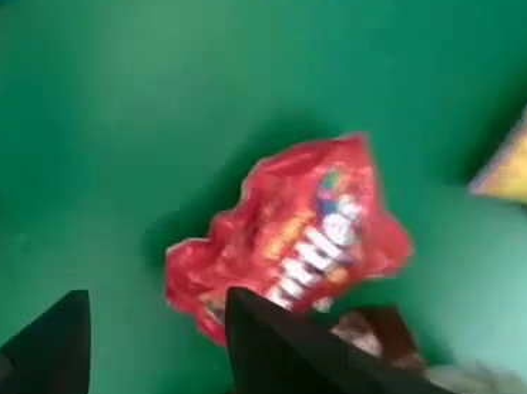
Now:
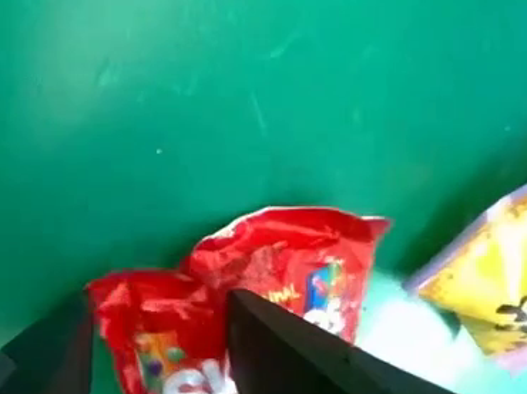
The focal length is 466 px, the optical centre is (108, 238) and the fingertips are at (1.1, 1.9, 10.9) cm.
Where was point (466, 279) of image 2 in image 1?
[522, 170]
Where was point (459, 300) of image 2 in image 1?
[518, 189]
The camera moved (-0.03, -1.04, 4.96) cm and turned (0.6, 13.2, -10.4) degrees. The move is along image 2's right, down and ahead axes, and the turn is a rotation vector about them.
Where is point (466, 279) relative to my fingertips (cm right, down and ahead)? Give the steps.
Same point in image 1: (522, 170)
Lens distortion: small
With the camera's turn undone = (522, 170) rotated by (-0.6, -13.2, 10.4) degrees = (364, 240)
Disparity in x = 364 - 466 = -102 px
Pixels from centre = 364 - 108 = 256 px
Depth = (focal length × move right - pixels from centre × move ahead) / disparity = (466 × (-0.03) - 256 × 4.96) / (-102) = (-13.98 - 1269.76) / (-102) = -1283.74 / (-102) = 12.6 cm
Right of the camera = (x - centre x) × depth / focal length = (466 - 108) × 12.6 / 466 = 9.7 cm
Down from the camera = (y - centre y) × depth / focal length = (279 - 238) × 12.6 / 466 = 1.1 cm
Offset = (right, down, depth) - fingertips = (9.7, 1.1, 12.6) - (1.1, 1.9, 10.9) = (8.6, -0.8, 1.7) cm
Would the fingertips close on that exact spot? no
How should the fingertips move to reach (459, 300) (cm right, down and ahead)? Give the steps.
Same point in image 1: (518, 189)
Lens distortion: small
With the camera's turn undone = (518, 189) rotated by (-0.6, -13.2, 10.4) degrees = (359, 256)
Disparity in x = 359 - 459 = -100 px
Pixels from centre = 359 - 108 = 251 px
Depth = (focal length × move right - pixels from centre × move ahead) / disparity = (466 × (-0.03) - 251 × 4.96) / (-100) = (-13.98 - 1244.96) / (-100) = -1258.94 / (-100) = 12.6 cm
Right of the camera = (x - centre x) × depth / focal length = (459 - 108) × 12.6 / 466 = 9.5 cm
Down from the camera = (y - centre y) × depth / focal length = (300 - 238) × 12.6 / 466 = 1.7 cm
Offset = (right, down, depth) - fingertips = (9.5, 1.7, 12.6) - (1.1, 1.9, 10.9) = (8.4, -0.2, 1.7) cm
Would the fingertips close on that exact spot? no
